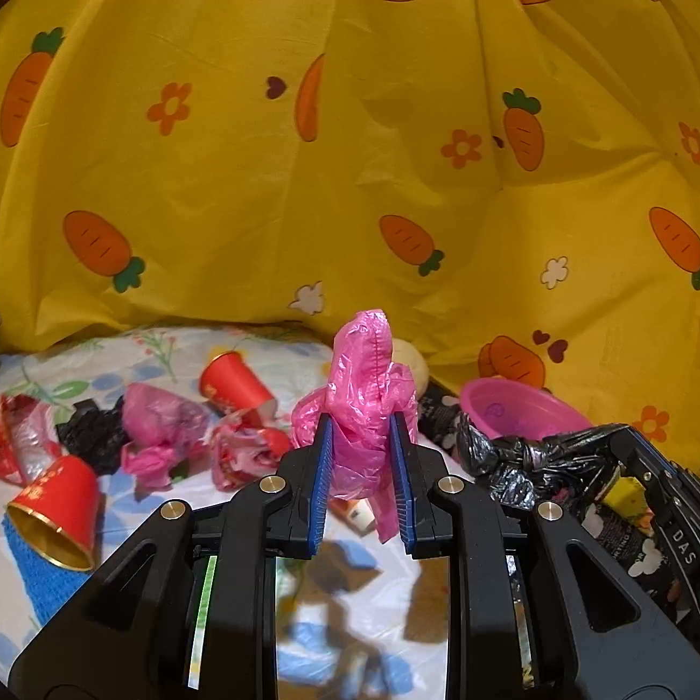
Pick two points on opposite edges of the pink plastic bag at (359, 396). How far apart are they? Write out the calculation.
True size ≈ 7.8 cm
Edges: (339, 500), (377, 309)
Size in pixels = √((377 − 339)² + (500 − 309)²) = 195 px
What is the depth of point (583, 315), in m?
0.513
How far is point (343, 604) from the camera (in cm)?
20.4
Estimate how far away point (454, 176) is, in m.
0.570
